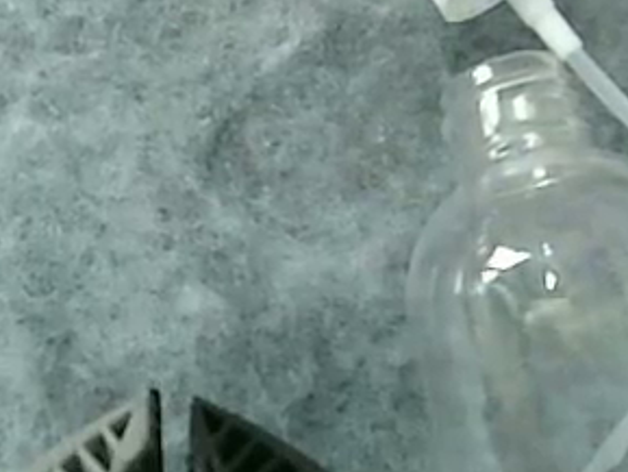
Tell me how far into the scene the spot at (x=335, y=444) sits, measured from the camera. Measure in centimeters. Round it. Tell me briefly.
Looks like 15 cm.
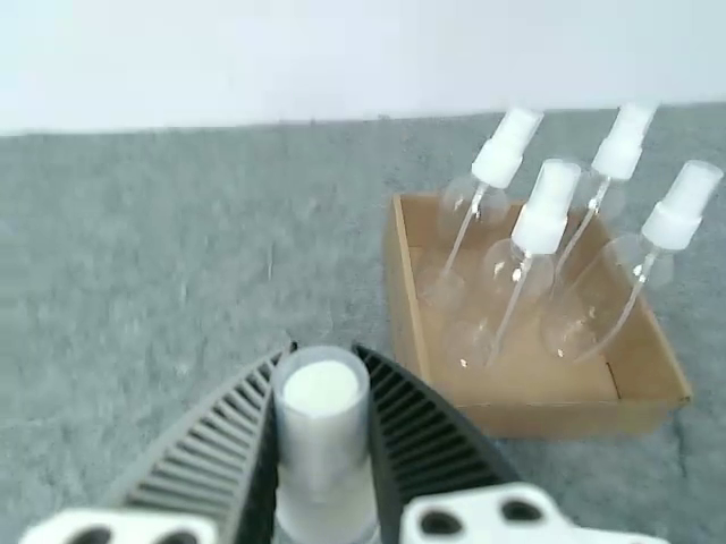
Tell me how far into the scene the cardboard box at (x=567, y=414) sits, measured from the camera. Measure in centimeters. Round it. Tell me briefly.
Looks like 29 cm.
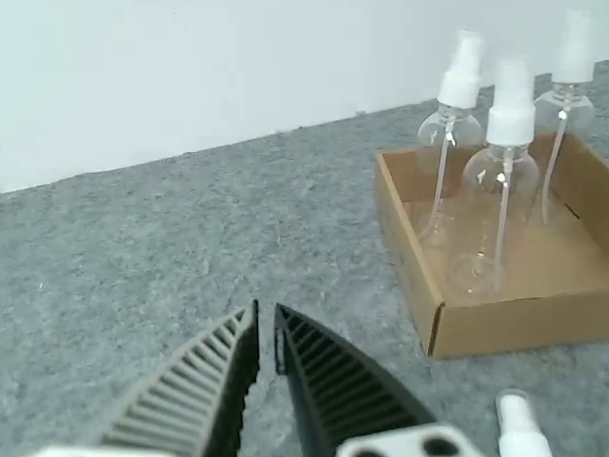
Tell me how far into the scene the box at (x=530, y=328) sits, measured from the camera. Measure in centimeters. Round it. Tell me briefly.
Looks like 25 cm.
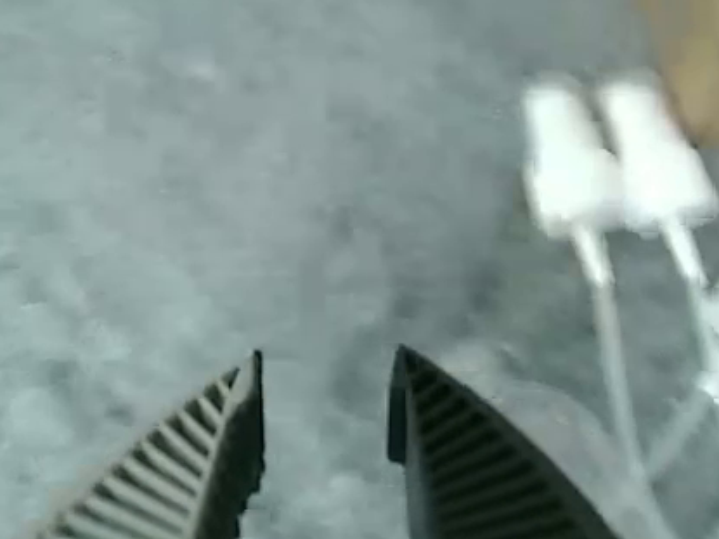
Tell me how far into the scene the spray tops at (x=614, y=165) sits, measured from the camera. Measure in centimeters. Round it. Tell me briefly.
Looks like 20 cm.
